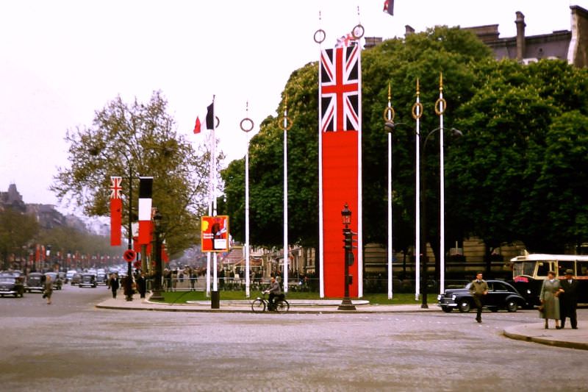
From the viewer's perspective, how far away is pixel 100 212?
66625mm

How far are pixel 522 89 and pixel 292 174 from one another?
15691 mm

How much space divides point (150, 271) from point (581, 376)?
67976 mm

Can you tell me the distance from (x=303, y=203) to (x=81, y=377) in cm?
4390

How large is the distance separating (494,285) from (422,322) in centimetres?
1120

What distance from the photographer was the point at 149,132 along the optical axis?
6794 cm

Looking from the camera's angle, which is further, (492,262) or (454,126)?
(492,262)

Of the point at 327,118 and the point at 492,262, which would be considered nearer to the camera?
the point at 327,118

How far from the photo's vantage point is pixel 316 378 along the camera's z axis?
13492mm

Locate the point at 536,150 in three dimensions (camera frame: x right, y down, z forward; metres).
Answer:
(14.13, -2.65, 50.97)

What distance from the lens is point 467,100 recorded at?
55844 mm

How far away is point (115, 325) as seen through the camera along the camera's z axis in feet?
90.6

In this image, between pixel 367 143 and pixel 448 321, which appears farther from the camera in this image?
pixel 367 143

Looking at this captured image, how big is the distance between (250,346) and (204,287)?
46.7 metres

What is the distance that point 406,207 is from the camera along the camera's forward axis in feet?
181

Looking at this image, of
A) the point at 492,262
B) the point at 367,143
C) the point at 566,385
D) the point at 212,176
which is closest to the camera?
the point at 566,385

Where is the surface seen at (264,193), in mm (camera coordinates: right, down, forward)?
(-1946, -148, 58719)

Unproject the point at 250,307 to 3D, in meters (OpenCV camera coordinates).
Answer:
(-2.07, 5.29, 41.50)

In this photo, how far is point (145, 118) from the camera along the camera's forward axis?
6806 centimetres

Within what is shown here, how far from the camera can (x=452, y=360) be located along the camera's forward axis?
16656mm

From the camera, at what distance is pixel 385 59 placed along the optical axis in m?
59.5

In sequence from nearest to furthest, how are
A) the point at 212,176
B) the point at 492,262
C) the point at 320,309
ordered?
the point at 320,309 → the point at 212,176 → the point at 492,262

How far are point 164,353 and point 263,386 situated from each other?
5496 mm
